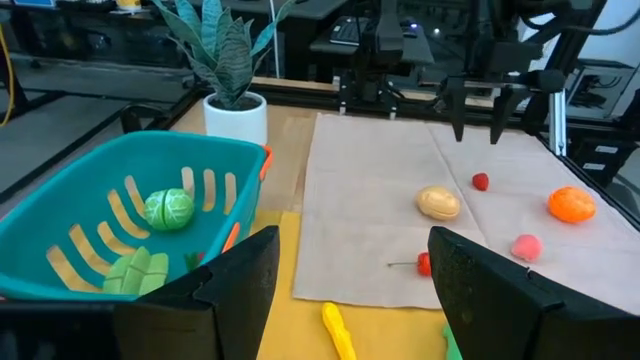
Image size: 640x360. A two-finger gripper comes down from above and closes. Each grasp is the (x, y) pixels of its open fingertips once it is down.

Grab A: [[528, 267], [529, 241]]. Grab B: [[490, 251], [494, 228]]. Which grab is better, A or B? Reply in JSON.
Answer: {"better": "A", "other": "misses"}

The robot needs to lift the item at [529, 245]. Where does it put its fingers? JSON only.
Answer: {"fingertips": [[512, 235], [537, 271]]}

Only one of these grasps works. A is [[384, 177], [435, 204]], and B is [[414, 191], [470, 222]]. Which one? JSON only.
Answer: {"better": "B", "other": "finger_hits_object"}

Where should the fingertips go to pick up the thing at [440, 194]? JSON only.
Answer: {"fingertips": [[410, 212], [463, 213]]}

